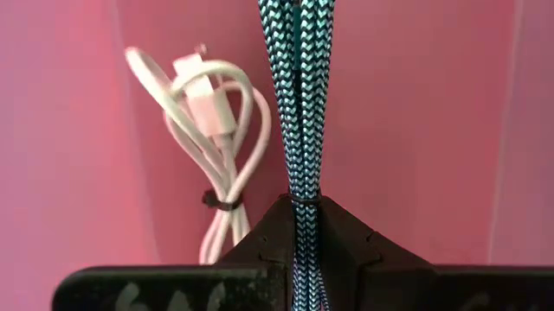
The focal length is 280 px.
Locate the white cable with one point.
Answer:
(213,130)

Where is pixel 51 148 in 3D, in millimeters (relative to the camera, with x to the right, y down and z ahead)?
(-95, -4, 115)

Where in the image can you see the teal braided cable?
(303,103)

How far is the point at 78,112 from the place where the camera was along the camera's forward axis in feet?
0.371

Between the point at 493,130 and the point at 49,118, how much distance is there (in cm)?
19.4

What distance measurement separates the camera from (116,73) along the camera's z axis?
0.111 meters

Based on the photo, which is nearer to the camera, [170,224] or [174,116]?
[174,116]

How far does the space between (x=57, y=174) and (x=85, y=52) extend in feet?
0.172

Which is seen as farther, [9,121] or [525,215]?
[525,215]

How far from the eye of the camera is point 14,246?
123mm

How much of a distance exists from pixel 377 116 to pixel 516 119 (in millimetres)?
64

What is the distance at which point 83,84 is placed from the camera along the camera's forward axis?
0.363 ft

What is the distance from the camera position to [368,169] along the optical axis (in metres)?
0.128

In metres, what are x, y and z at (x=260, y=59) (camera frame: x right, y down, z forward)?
(-0.007, -0.040, 0.114)

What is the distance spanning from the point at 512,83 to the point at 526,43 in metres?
0.016

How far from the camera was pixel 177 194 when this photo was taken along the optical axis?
12.3 cm

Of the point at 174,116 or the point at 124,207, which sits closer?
the point at 174,116

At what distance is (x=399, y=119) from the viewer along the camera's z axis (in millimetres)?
124

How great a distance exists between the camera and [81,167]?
11.8 centimetres
